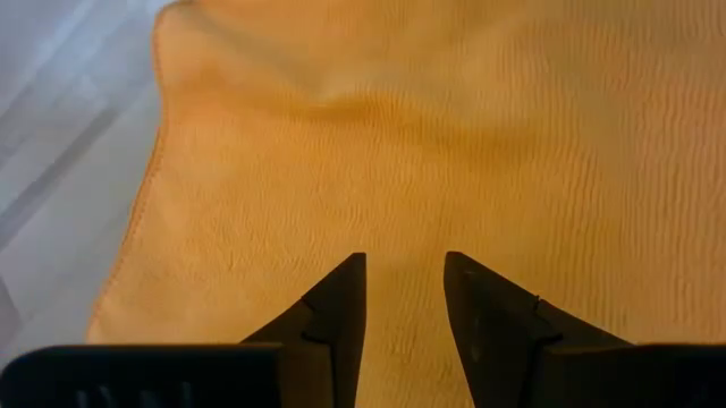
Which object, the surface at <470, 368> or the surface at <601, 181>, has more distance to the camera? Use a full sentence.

Between the surface at <470, 368> and the surface at <601, 181>, the one lying at greater depth is the surface at <601, 181>.

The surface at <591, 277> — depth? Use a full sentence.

From the viewpoint of this photo, the surface at <591, 277> is 11.8 cm away.

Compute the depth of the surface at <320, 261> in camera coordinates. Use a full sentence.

From the lens, the surface at <320, 261> is about 14.5 cm away.

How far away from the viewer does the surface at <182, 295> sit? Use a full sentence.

The surface at <182, 295> appears at a camera distance of 16.0 cm.

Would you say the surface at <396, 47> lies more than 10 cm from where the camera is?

yep

